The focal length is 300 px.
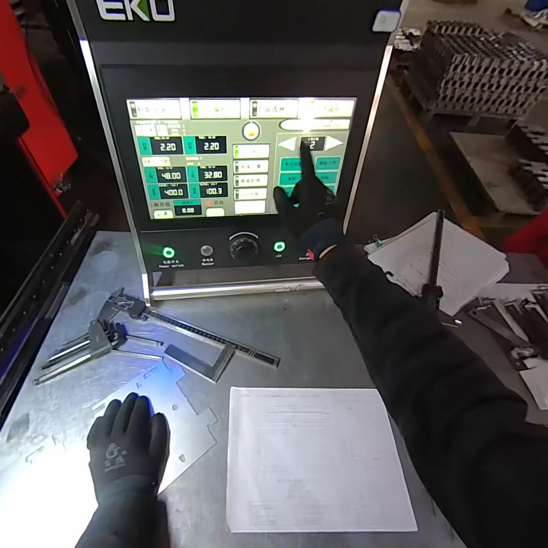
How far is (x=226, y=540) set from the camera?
1.477ft

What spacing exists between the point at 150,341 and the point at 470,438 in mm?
548

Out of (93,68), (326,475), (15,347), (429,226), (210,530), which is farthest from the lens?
(429,226)

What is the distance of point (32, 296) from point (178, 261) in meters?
0.38

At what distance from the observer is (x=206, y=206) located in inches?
21.14

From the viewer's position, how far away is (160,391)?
1.818 ft

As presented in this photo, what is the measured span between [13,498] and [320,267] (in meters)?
0.61

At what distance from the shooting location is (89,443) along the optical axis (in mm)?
474

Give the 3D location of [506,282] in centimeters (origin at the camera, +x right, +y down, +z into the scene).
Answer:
(58.5, 2.1, 81.3)

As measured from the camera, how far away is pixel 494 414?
297mm

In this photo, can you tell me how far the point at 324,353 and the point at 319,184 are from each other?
1.120ft

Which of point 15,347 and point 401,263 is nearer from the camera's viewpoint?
point 15,347

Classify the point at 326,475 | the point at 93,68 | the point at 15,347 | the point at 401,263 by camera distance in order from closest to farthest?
the point at 93,68
the point at 326,475
the point at 15,347
the point at 401,263

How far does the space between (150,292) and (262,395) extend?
0.32 meters

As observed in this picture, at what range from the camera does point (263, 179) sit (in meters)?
0.53

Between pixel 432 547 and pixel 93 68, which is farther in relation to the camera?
pixel 432 547

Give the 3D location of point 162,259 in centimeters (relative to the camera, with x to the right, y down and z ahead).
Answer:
(-23.2, -3.0, 59.3)

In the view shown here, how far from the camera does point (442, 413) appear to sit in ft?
1.07

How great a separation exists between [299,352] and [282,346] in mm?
37

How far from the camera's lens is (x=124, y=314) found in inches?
25.04

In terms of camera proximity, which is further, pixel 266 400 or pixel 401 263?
pixel 401 263

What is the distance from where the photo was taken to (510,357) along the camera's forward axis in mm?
694

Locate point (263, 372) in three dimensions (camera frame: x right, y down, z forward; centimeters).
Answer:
(-2.4, 19.8, 60.2)
